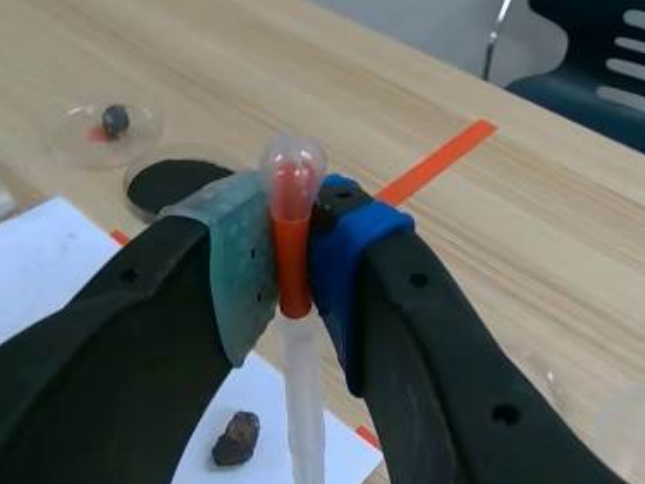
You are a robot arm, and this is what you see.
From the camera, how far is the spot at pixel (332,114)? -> Around 0.60 m.
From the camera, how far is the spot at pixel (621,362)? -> Around 0.42 m.
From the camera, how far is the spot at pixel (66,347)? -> Around 0.07 m.
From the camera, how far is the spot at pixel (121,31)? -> Around 0.68 m.
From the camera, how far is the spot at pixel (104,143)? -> Around 0.54 m.
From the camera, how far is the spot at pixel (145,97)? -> Around 0.60 m.
